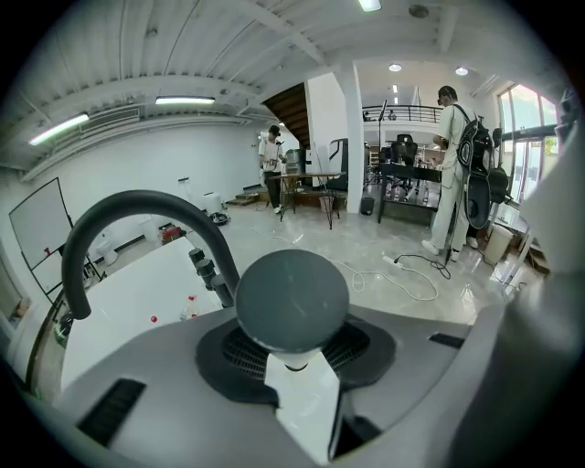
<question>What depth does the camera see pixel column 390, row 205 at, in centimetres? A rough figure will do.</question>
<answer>269 cm.</answer>
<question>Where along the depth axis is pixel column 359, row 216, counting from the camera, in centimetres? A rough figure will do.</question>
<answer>230 cm.</answer>
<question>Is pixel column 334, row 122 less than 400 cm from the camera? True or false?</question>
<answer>True.</answer>
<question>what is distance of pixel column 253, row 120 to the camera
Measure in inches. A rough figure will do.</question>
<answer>149 in.</answer>
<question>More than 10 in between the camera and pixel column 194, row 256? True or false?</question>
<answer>True.</answer>
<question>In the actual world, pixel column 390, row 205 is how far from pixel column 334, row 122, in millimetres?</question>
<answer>2287 mm.</answer>
